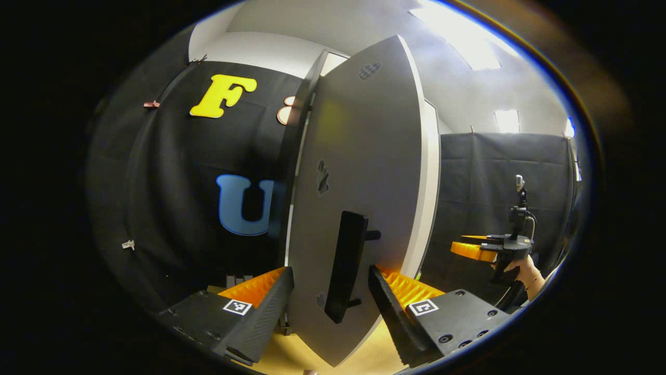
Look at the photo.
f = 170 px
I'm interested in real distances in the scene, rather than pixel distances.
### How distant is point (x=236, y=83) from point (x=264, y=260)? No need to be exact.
roughly 41 in

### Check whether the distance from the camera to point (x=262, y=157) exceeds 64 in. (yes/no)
No.

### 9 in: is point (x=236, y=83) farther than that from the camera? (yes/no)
Yes.

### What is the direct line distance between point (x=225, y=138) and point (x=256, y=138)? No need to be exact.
Looks like 6 in.

